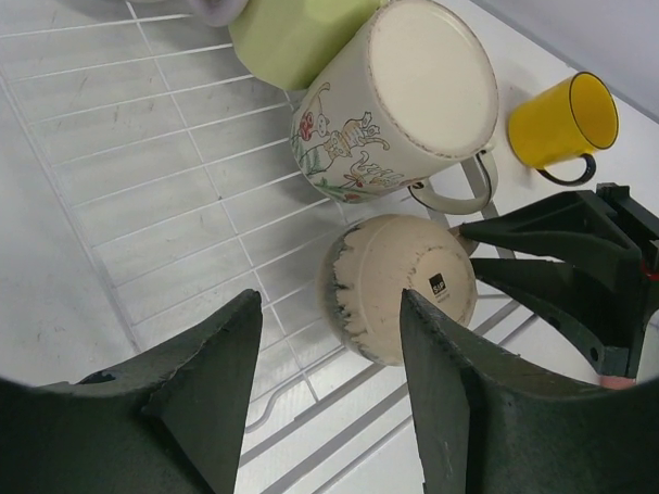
the beige cup at pixel (393, 291) to the rack floor at pixel (148, 198) straight line	19.0 cm
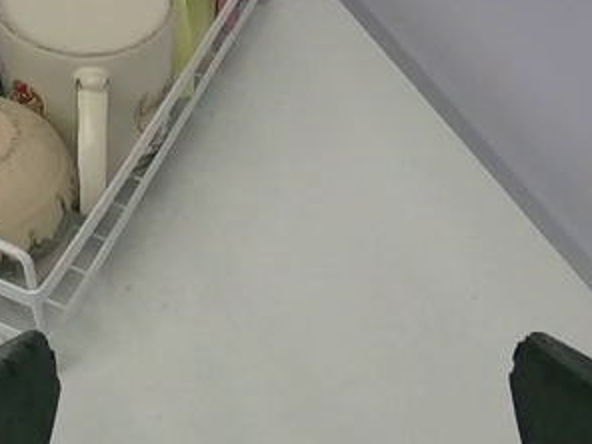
the surface at (191, 101) to the surface at (353, 87) straight line	17.0 cm
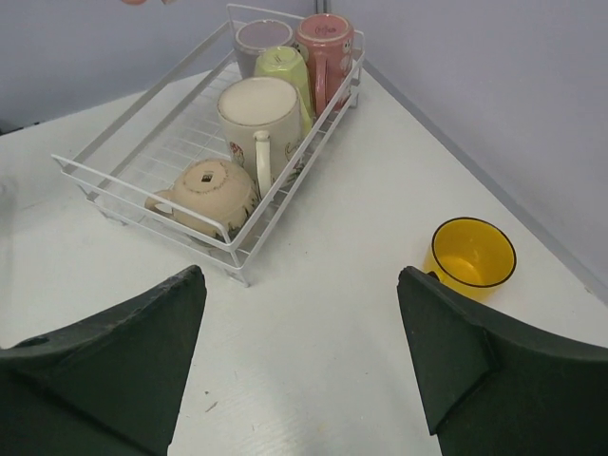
the surface at (193, 221) to the cream mug at pixel (258, 109) straight line	15.3 cm
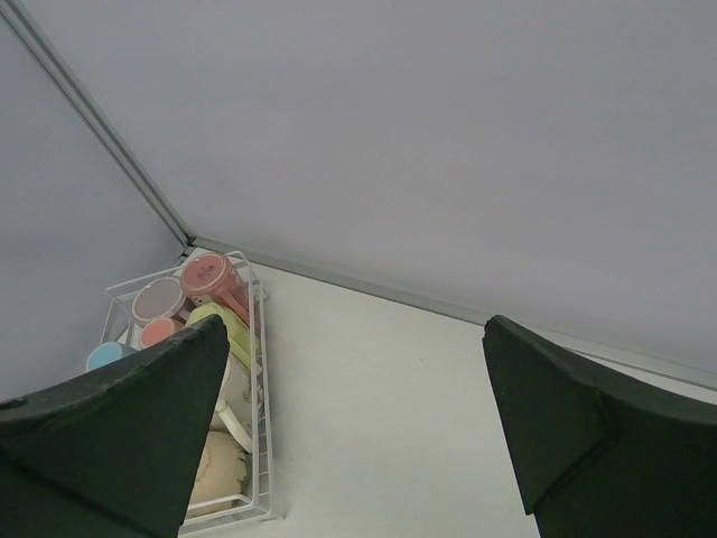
the surface at (257, 269) to the pink mug at pixel (211, 279) straight line	22.8 cm
